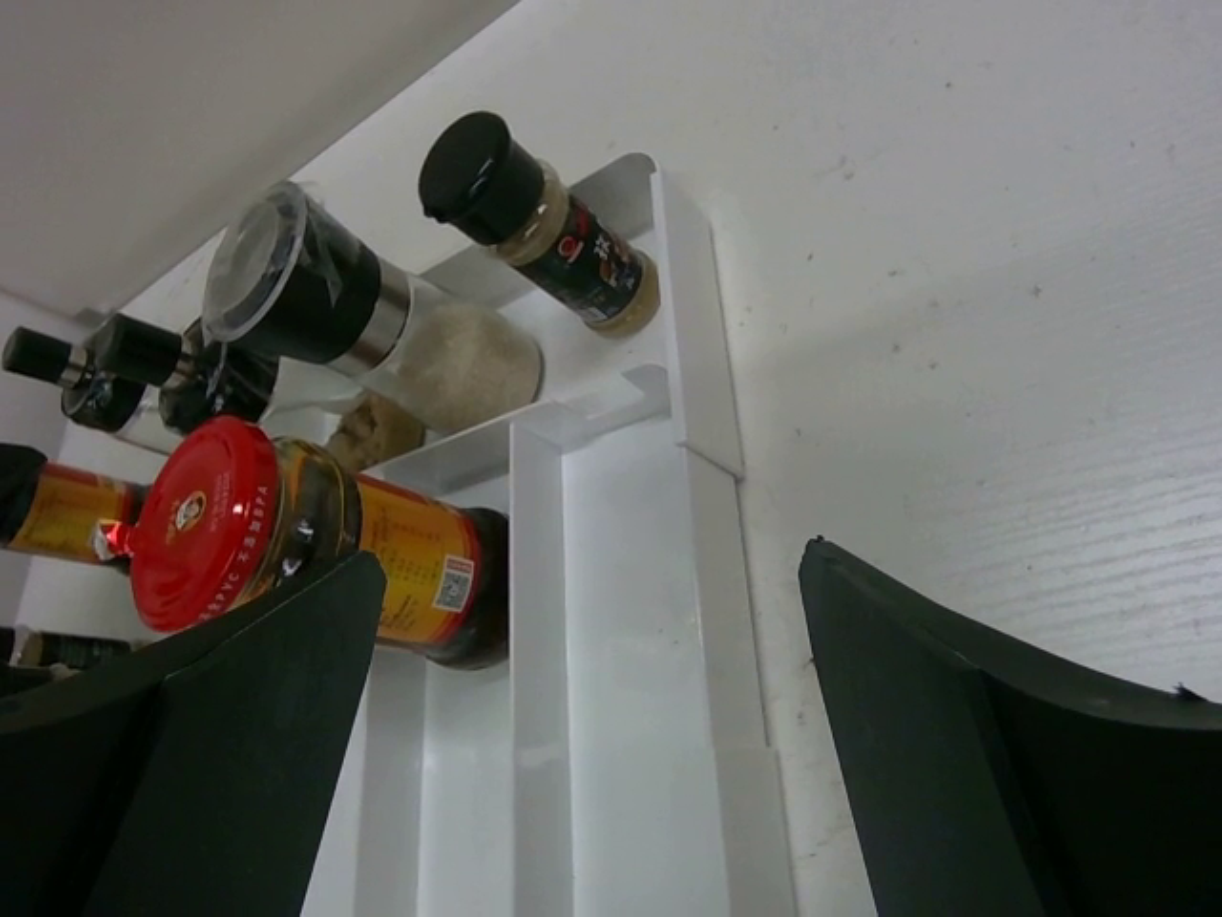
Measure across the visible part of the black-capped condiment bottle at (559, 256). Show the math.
Physical size ≈ 10.9 cm
Endpoints: (437, 142), (638, 330)
Apparent size = √((638 − 437)² + (330 − 142)²) = 275 px
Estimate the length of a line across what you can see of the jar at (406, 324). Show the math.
Physical size ≈ 13.8 cm
Endpoints: (220, 247), (539, 379)
Apparent size = √((539 − 220)² + (379 − 247)²) = 345 px
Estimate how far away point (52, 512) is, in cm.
37.1
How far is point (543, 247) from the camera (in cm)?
27.4
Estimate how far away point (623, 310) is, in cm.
31.4
